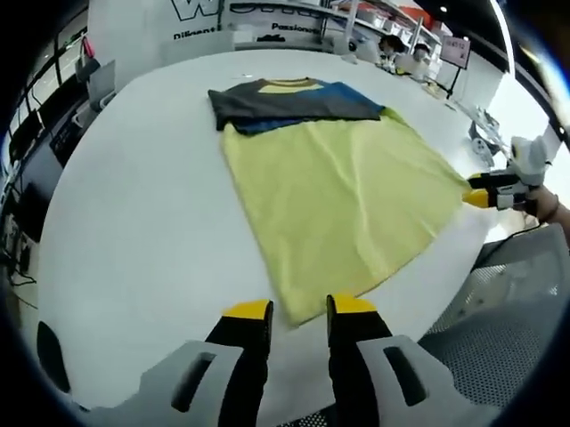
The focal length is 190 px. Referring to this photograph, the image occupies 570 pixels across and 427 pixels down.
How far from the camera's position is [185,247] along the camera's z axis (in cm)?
13.7

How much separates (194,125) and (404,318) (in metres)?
0.343

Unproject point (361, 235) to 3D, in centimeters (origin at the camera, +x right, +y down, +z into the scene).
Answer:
(6.4, 1.9, 16.1)

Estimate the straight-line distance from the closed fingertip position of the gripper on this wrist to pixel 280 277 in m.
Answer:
0.011

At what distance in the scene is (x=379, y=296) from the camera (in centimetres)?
13.1

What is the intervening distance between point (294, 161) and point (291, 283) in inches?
5.05

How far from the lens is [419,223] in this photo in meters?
0.176

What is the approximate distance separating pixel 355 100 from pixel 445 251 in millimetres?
335

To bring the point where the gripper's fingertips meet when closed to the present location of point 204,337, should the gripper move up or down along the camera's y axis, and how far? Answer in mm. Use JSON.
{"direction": "down", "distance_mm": 37}

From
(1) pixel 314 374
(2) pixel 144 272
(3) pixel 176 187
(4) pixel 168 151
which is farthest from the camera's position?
(4) pixel 168 151

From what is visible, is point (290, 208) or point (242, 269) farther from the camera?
point (290, 208)

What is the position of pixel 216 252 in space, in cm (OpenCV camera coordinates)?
(-5.7, 3.0, 13.9)

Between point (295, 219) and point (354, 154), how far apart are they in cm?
12.8

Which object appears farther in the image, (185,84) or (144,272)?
(185,84)

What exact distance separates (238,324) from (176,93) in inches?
18.50

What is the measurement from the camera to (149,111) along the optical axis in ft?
0.877

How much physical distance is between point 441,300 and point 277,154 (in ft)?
0.784

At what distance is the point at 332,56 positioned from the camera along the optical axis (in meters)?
0.793

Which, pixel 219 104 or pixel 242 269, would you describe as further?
pixel 219 104

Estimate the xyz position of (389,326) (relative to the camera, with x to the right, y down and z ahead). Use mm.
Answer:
(81, 92, 117)

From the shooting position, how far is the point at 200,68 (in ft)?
1.500

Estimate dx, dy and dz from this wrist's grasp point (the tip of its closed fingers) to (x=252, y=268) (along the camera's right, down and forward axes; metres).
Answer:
(-0.025, -0.009, 0.012)

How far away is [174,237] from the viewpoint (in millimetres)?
140

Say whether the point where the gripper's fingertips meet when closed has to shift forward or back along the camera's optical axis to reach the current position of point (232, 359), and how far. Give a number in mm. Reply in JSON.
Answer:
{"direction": "back", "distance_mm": 76}

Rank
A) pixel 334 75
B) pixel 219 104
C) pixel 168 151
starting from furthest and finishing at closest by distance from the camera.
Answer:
pixel 334 75
pixel 219 104
pixel 168 151

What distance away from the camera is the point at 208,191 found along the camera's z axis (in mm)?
170

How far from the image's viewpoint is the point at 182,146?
20.5 centimetres
